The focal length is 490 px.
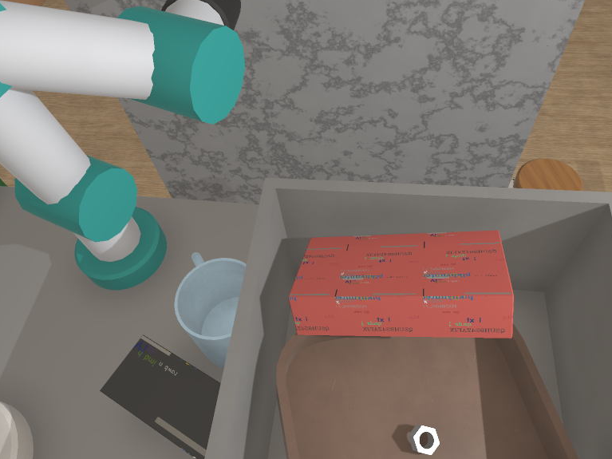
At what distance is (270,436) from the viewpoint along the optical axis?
0.485 meters

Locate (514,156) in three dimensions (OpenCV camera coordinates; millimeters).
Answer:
(424, -148, 1001)

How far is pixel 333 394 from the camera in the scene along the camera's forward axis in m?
0.408

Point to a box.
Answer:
(404, 286)

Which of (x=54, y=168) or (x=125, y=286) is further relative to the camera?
(x=125, y=286)

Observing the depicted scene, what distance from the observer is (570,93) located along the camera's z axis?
178.5cm

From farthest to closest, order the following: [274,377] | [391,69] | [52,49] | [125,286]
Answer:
1. [391,69]
2. [125,286]
3. [274,377]
4. [52,49]

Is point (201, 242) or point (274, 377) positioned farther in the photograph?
point (201, 242)

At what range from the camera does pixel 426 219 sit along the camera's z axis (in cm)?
45.2

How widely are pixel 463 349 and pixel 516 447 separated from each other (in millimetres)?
85

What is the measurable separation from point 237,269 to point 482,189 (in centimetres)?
25.1

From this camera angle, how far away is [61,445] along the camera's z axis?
502 millimetres

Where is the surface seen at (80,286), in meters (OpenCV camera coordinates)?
(-0.277, 0.070, 0.602)

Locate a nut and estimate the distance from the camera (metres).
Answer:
(431,441), 0.385 metres

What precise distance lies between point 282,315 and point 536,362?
0.263 metres

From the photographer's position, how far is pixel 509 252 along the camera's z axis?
481 millimetres

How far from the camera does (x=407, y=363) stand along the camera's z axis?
0.426m

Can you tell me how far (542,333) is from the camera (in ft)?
1.692

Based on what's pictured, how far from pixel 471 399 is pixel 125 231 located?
39.7 centimetres
